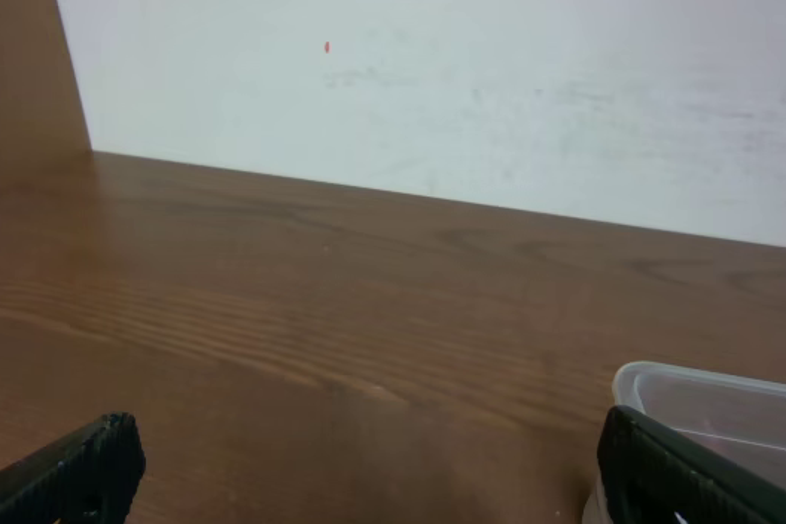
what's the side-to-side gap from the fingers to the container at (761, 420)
right 6.9 inches
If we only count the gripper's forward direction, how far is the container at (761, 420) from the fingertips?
3.4 inches
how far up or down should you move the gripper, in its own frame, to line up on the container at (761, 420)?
down 3.2 inches
